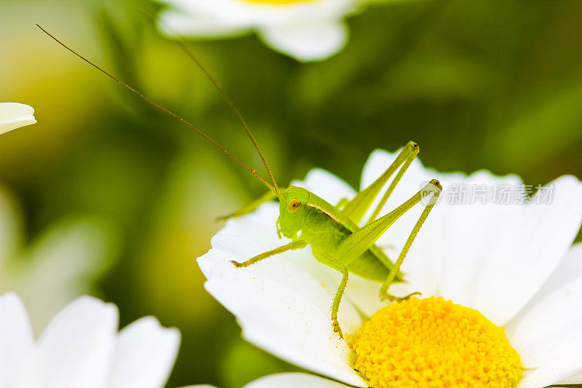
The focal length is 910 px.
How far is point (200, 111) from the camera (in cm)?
8.0
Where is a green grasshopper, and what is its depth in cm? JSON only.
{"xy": [322, 214], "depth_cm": 6.6}
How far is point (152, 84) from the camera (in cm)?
7.7
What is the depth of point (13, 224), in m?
0.080
